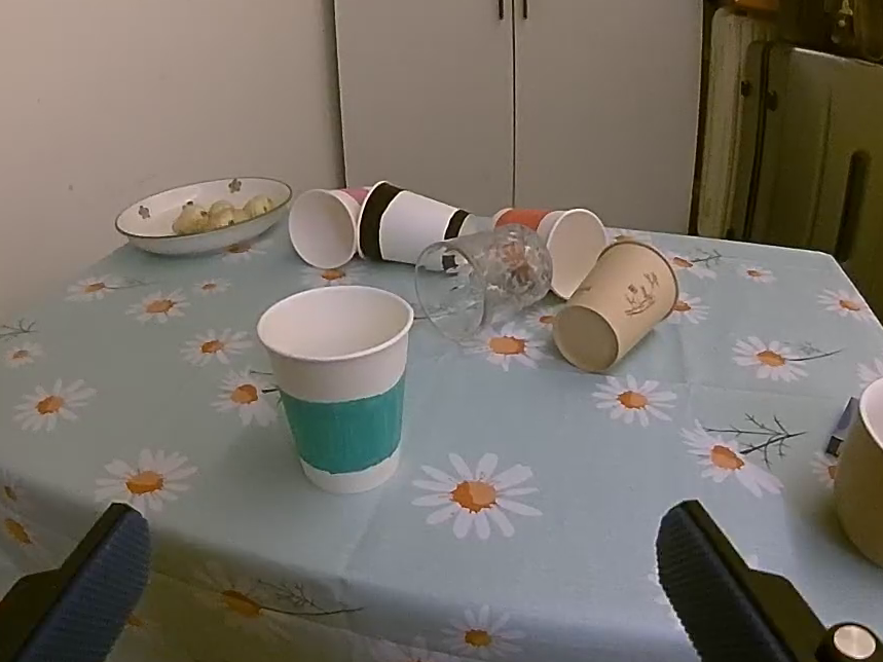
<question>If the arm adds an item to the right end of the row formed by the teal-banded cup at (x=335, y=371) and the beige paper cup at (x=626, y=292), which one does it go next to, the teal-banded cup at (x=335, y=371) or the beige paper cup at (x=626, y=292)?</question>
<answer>the beige paper cup</answer>
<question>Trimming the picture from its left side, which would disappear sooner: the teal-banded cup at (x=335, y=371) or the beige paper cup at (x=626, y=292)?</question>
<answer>the teal-banded cup</answer>
